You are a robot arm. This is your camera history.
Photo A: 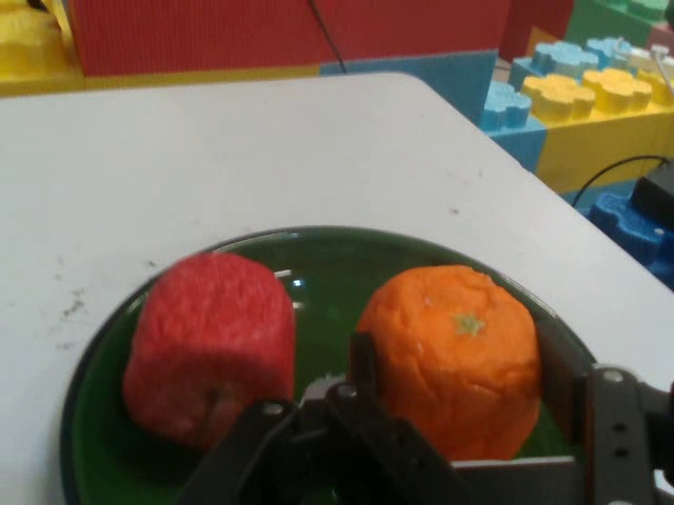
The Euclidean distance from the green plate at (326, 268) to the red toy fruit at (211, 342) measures twelve centimetres.
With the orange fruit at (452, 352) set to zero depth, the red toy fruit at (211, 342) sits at seven centimetres.
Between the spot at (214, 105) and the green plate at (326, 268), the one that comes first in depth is the green plate at (326, 268).
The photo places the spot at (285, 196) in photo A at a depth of forty-three centimetres.
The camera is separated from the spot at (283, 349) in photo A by twenty-five centimetres.
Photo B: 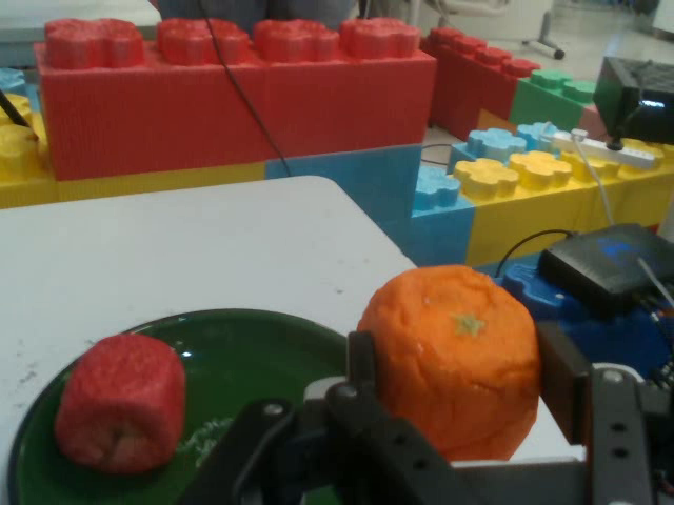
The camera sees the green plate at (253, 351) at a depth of forty-six centimetres.
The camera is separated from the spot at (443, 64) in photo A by ninety-five centimetres.
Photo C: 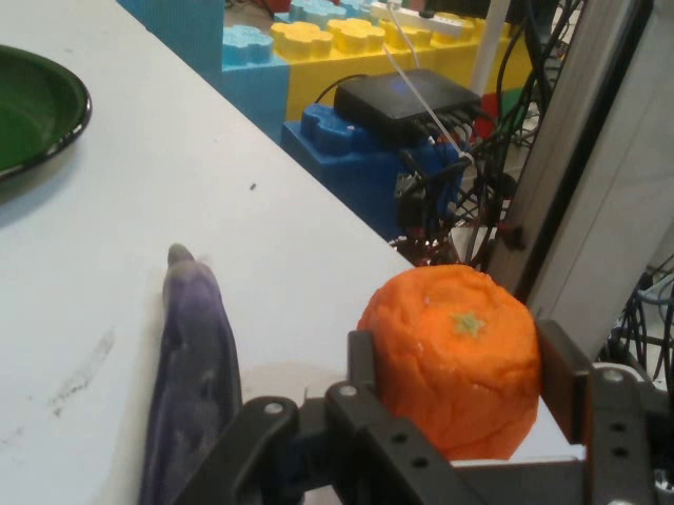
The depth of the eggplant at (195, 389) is twenty-three centimetres.
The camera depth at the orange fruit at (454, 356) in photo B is sixteen centimetres.
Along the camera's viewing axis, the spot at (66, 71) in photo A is seventy-eight centimetres out.
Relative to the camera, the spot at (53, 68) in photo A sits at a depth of seventy-six centimetres.
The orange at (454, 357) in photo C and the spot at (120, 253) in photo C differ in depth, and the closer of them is the orange at (454, 357) in photo C.
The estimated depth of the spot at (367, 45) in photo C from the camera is one hundred forty-two centimetres.
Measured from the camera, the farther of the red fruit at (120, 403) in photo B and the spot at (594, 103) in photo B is the spot at (594, 103) in photo B.
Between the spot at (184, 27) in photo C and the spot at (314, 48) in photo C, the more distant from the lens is the spot at (314, 48) in photo C.
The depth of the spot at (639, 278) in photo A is forty centimetres.
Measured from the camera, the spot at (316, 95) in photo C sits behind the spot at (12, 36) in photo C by eighty-two centimetres.
